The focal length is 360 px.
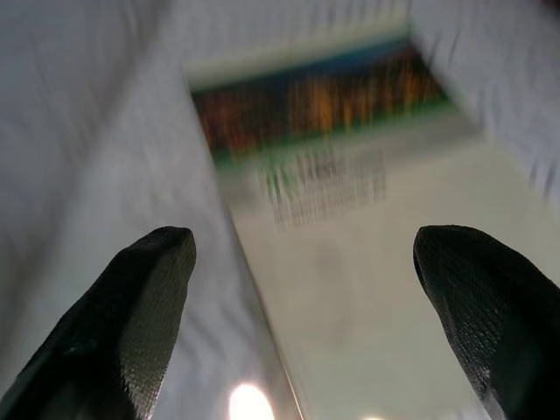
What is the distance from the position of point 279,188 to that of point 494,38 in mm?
236

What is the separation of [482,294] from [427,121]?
0.21 m

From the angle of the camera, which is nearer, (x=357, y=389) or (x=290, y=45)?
(x=357, y=389)

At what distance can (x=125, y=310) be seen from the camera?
0.06 meters

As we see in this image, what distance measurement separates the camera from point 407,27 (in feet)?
0.97

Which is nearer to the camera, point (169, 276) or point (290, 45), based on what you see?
point (169, 276)

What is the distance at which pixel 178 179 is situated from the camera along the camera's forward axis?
22.5cm

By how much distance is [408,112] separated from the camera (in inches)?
10.10

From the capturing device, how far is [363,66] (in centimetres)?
27.4

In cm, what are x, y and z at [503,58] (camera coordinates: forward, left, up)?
(28.7, -18.2, 12.7)

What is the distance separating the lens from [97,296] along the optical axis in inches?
2.57

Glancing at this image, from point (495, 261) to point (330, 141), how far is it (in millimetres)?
180

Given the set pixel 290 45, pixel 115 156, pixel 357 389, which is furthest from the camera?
pixel 290 45

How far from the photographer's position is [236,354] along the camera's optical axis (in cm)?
18.8

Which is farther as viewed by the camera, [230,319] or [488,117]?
[488,117]

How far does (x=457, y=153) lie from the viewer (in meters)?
0.24

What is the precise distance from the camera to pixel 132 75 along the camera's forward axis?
0.26 meters

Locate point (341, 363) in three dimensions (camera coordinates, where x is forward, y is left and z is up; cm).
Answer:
(19.0, -3.2, -8.1)

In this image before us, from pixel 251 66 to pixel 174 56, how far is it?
0.06 m

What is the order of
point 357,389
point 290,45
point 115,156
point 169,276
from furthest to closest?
point 290,45 > point 115,156 > point 357,389 > point 169,276

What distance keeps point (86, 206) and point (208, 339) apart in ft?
0.36

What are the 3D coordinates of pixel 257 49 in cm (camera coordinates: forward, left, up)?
(27.7, 1.9, 12.9)

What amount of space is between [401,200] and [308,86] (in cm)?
10.9
